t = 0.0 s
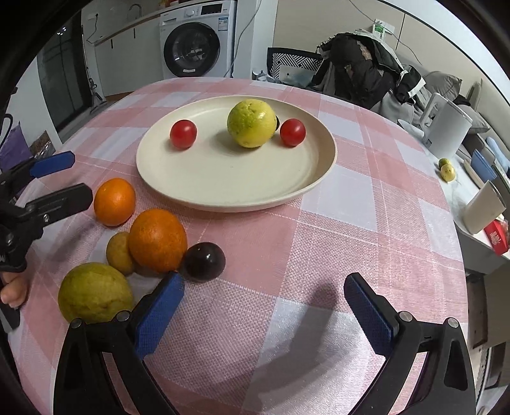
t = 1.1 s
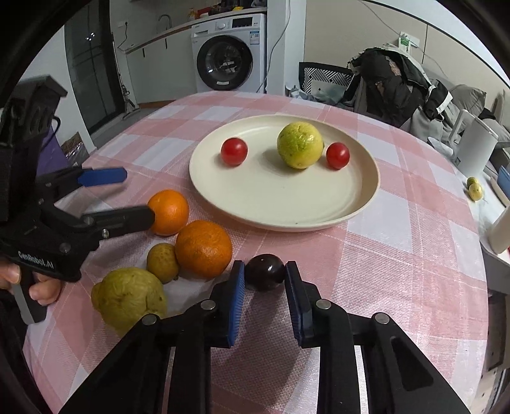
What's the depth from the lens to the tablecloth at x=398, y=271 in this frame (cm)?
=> About 13.4 centimetres.
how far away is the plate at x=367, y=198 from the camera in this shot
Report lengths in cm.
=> About 16.0 centimetres.
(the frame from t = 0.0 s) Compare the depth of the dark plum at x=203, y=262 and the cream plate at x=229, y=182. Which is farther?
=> The cream plate.
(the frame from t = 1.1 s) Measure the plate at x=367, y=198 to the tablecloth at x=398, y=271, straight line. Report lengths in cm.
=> About 7.2 centimetres.
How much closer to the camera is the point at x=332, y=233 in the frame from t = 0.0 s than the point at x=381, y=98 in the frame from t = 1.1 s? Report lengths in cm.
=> 55.1 centimetres.
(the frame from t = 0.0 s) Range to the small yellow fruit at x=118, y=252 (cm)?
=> About 9.8 centimetres.
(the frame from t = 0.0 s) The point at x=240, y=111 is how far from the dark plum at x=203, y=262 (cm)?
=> About 13.6 centimetres.
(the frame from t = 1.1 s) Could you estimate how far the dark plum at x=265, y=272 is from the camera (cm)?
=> About 11.5 centimetres.
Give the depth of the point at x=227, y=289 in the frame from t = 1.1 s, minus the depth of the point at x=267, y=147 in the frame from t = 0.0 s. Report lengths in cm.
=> -11.1 centimetres.
